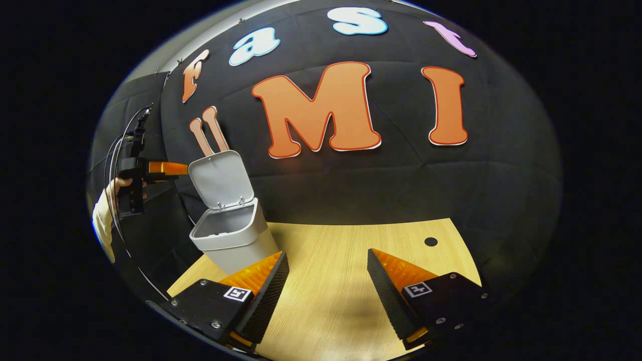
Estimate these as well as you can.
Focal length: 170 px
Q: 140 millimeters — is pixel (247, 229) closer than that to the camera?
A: no
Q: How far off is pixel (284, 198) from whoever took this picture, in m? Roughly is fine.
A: 0.62 meters
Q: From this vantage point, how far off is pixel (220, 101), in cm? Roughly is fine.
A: 44 centimeters
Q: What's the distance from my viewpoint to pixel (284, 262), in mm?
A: 129 millimeters
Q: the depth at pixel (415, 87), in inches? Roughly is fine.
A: 12 inches
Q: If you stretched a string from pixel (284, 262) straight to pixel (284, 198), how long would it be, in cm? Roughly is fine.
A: 50 centimeters
